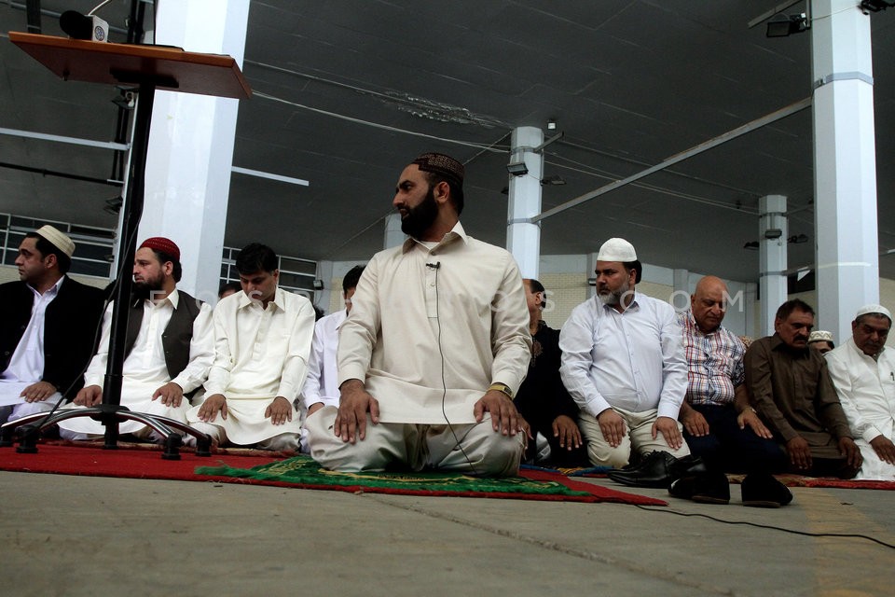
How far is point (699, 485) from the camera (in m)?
2.05
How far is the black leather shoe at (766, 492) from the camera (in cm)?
202.1
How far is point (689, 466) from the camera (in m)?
2.38
